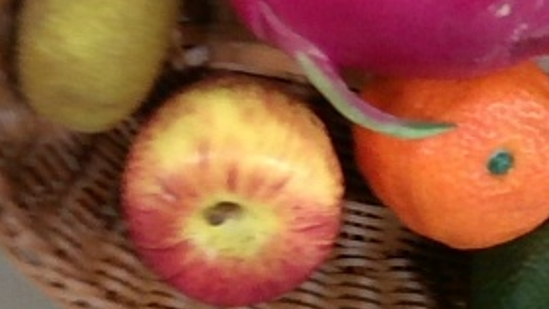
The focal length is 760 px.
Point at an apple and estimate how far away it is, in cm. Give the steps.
Pixel: (231, 182)
Edges: (190, 87), (274, 297)
Span in pixels = sqrt((274 - 190)^2 + (297 - 87)^2) = 226 px
True span ≈ 7.1 cm
Distance = focal length * true span / span in pixels = 760 * 7.1 / 226 = 23.9 cm
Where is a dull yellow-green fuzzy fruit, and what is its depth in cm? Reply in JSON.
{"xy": [100, 6], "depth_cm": 21.2}
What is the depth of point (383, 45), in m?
0.193
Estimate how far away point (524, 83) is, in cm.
22.6
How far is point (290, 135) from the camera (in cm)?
22.7
